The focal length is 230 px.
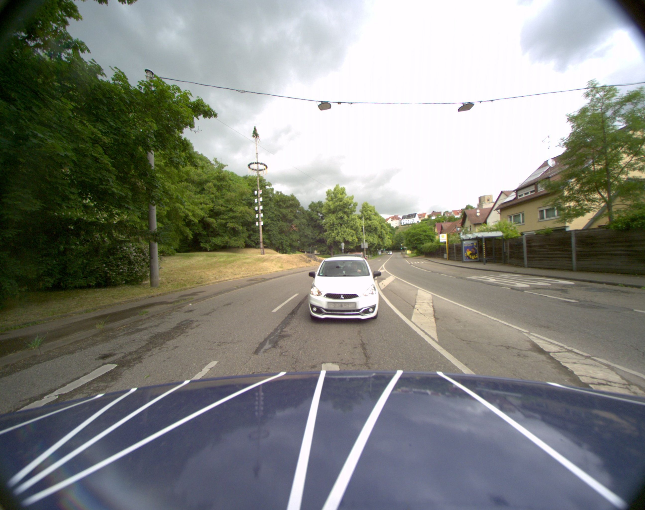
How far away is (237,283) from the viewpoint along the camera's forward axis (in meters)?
13.1

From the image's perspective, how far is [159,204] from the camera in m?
7.74

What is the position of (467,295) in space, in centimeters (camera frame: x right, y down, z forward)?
(545, 143, 861)

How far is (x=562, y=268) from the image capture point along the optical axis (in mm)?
11993

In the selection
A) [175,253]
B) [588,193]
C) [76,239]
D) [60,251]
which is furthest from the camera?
[175,253]

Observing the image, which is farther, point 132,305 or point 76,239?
point 132,305

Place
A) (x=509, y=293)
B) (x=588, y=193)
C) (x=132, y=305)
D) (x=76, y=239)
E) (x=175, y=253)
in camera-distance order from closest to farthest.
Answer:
1. (x=76, y=239)
2. (x=132, y=305)
3. (x=509, y=293)
4. (x=588, y=193)
5. (x=175, y=253)

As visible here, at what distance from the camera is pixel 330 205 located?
44.8 meters

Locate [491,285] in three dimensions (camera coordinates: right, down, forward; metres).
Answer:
(7.82, 1.30, 10.56)

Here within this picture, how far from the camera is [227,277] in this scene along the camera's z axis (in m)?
14.6

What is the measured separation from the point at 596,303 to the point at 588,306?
0.39 metres

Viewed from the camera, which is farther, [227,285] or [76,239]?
[227,285]

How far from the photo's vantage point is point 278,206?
197 ft

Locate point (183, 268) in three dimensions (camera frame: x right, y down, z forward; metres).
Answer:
(-10.56, 0.84, 16.99)

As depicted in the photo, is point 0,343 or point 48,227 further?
point 48,227

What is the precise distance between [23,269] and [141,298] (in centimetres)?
315

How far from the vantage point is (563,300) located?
23.2 feet

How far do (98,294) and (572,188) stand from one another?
21863 millimetres

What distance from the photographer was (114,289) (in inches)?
394

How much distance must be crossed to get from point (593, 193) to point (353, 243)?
110 feet

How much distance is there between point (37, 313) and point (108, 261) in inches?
149

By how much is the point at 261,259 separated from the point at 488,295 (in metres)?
22.9

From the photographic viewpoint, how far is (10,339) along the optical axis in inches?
192
